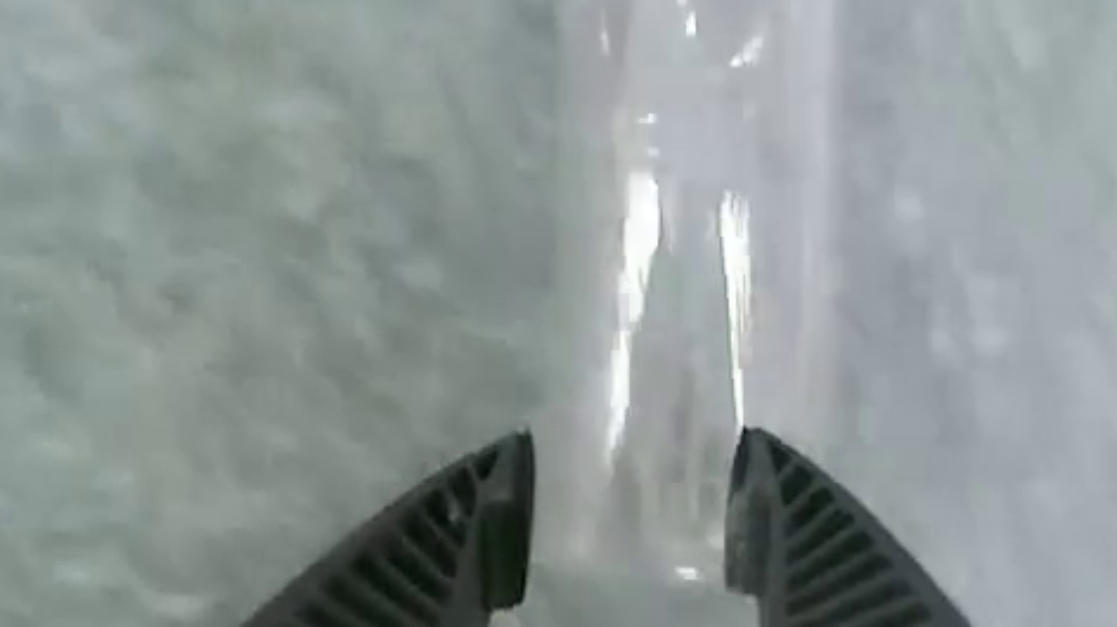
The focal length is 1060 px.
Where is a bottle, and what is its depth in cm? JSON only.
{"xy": [694, 259], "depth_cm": 17.7}
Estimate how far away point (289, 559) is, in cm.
14.7
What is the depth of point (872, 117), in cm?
19.2
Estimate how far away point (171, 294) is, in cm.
15.0
